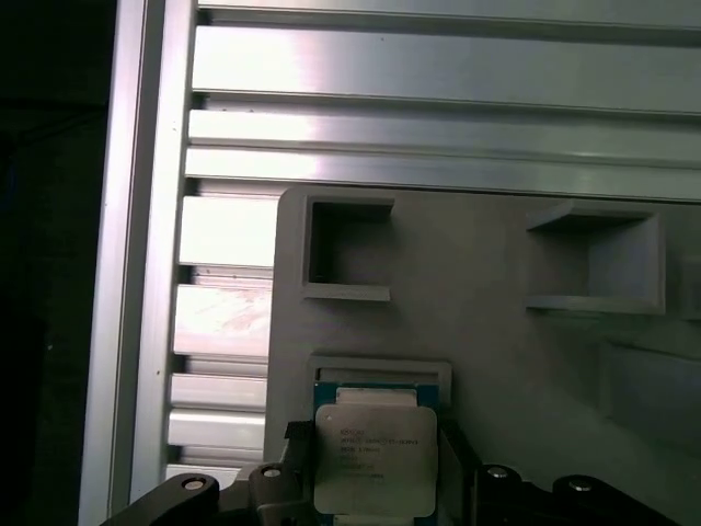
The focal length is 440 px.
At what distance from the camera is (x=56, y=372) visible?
3.335 feet

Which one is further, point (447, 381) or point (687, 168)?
point (687, 168)

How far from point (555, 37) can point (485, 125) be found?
53 mm

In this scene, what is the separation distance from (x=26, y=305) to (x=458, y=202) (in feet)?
3.861

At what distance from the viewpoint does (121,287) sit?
19.4 cm

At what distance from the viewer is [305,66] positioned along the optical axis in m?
0.198

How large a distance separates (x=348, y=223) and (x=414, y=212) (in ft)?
0.095

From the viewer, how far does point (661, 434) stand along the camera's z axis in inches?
5.92

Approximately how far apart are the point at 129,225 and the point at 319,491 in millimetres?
139

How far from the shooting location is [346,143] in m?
0.197

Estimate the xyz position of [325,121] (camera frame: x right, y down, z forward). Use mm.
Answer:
(-10, -67, 198)

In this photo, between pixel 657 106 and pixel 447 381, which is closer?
pixel 447 381

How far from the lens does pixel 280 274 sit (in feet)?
0.616

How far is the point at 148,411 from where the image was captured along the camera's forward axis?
0.192 m

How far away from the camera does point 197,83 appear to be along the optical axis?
199 mm

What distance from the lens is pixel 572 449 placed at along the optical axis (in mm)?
182

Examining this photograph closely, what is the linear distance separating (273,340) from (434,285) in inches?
2.86

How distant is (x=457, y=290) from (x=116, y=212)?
0.510 feet

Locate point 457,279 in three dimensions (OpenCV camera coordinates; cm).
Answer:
(4.7, 0.5, 18.6)

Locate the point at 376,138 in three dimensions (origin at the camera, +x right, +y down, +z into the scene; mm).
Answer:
(13, -58, 197)
